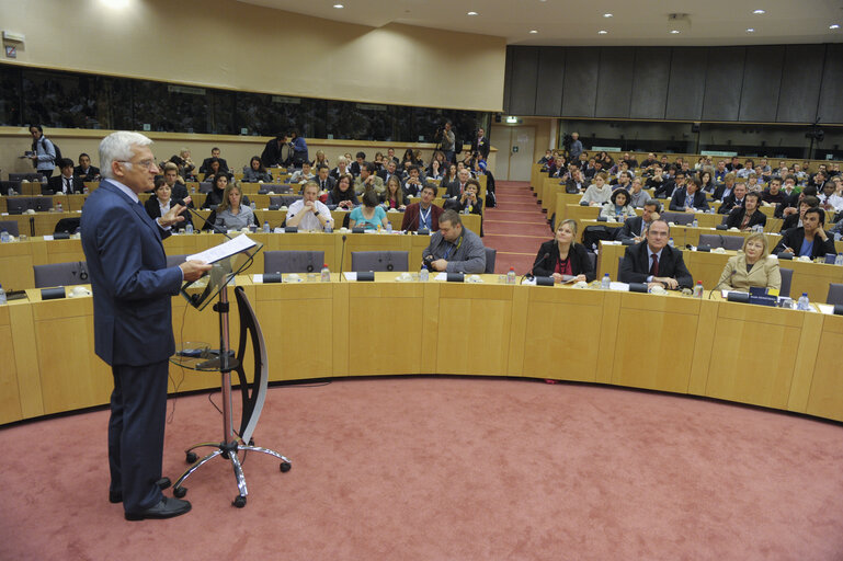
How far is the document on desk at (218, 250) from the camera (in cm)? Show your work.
Opposite edges: (187, 261), (247, 236)
Real span: about 29.4 cm
Span in pixels = sqrt((247 - 187)^2 + (261 - 236)^2) = 65 px
Focal length: about 600 px
Depth = focal length * real span / span in pixels = 600 * 29.4 / 65 = 271.4 cm
